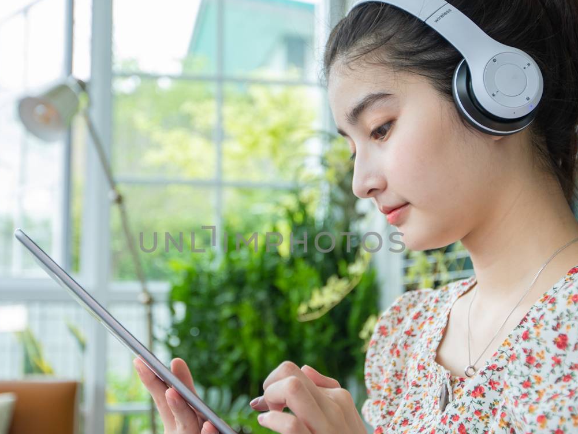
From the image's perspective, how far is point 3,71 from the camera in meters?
2.91

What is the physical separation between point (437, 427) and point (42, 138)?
186 centimetres

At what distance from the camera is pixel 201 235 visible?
283 cm

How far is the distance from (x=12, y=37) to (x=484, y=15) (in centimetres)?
254

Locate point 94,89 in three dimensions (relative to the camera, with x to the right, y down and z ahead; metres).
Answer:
(-0.78, -0.51, 2.84)

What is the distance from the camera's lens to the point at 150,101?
2919 millimetres

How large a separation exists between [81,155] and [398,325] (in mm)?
2100

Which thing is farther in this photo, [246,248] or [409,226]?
[246,248]

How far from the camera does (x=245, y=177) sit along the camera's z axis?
2968mm

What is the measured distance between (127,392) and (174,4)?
160cm

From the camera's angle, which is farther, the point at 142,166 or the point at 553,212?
the point at 142,166

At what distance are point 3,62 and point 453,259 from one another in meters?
2.07

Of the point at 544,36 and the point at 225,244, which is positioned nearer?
the point at 544,36

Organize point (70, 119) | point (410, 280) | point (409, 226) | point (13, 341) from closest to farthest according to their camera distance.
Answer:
point (409, 226) → point (410, 280) → point (70, 119) → point (13, 341)

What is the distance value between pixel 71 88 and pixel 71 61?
2.21 ft

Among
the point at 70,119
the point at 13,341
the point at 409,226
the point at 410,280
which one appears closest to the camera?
the point at 409,226

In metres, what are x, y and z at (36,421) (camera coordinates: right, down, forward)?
(-0.85, 0.69, 2.37)

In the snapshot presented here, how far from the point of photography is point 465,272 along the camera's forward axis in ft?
6.29

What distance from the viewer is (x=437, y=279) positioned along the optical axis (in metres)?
2.03

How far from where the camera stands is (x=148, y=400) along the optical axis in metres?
2.78

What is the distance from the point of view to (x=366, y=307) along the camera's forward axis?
249 cm

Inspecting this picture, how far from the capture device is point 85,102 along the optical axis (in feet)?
8.09

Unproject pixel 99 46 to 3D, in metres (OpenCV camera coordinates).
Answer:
(-0.75, -0.68, 2.84)
